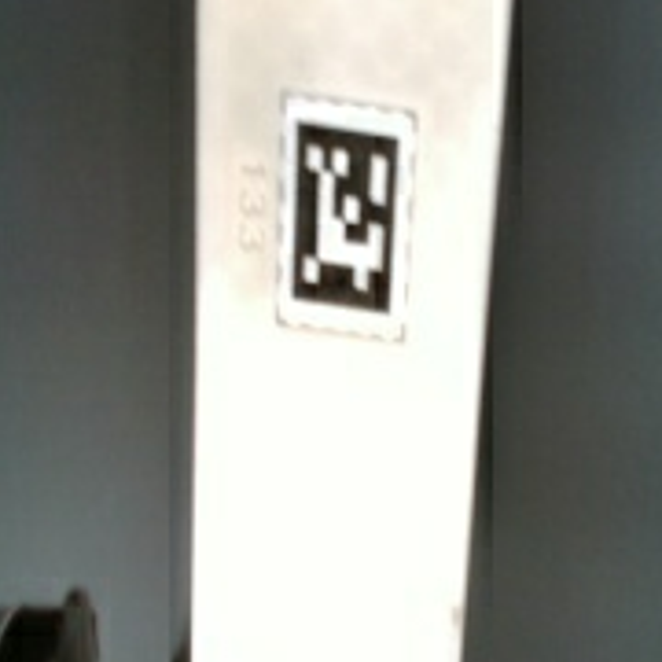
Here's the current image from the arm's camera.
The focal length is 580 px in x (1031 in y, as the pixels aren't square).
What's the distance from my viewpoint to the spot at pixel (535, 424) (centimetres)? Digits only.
15.1
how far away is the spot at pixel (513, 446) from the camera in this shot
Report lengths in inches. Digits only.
6.0
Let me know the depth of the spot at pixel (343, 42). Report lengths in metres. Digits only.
0.107
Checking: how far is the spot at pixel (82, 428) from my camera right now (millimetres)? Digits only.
154
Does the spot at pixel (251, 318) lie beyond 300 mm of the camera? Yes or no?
No
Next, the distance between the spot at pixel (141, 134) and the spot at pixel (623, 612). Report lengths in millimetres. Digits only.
146
